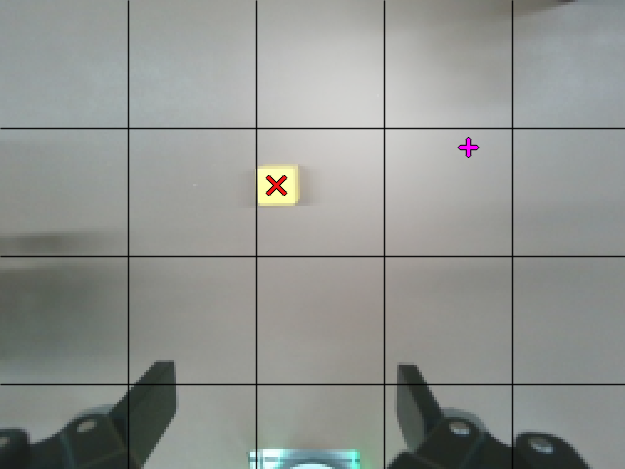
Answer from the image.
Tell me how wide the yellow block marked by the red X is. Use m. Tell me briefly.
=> Somewhere near 0.057 m.
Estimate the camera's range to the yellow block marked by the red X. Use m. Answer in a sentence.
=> Its depth is about 0.490 m.
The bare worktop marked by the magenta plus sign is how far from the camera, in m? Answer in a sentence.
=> That's 0.506 m.
